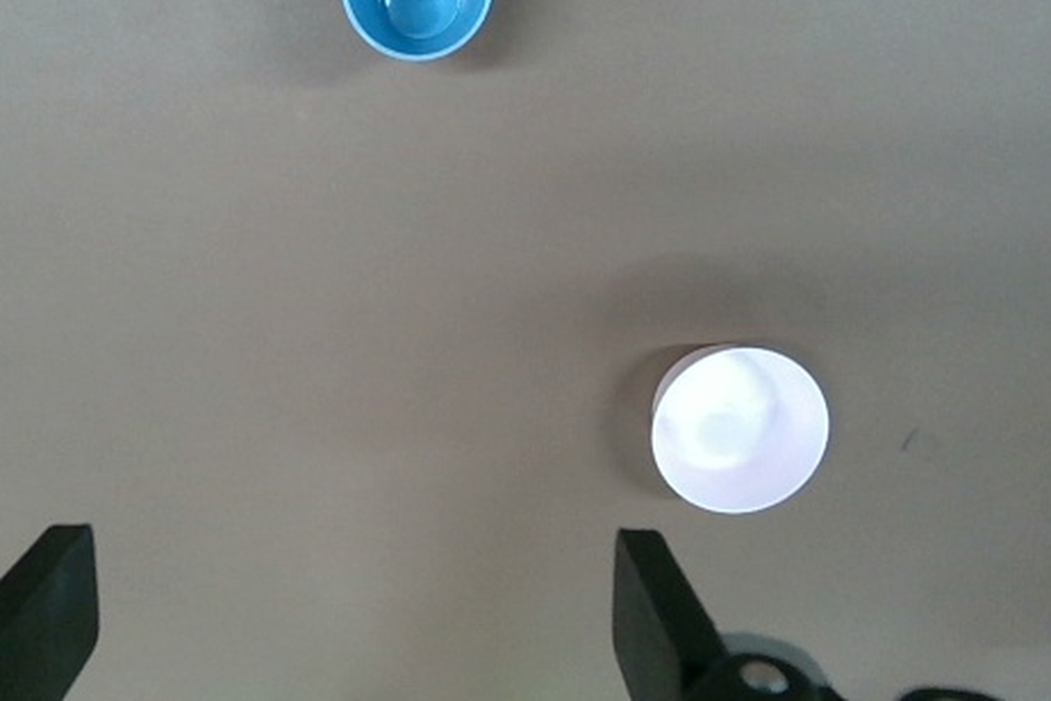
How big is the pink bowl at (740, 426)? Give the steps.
True size ≈ 12.0 cm
Opposite edges: (651, 430), (829, 430)
Size in pixels = 829 - 651 = 178 px
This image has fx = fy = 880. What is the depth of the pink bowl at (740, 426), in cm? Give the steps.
Distance from the camera = focal length * true size / size in pixels = 880 * 12.0 / 178 = 59.3 cm
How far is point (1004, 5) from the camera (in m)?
0.571
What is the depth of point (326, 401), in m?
0.636
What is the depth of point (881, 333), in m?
0.618
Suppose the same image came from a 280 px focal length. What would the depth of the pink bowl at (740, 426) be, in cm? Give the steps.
Distance from the camera = focal length * true size / size in pixels = 280 * 12.0 / 178 = 18.9 cm
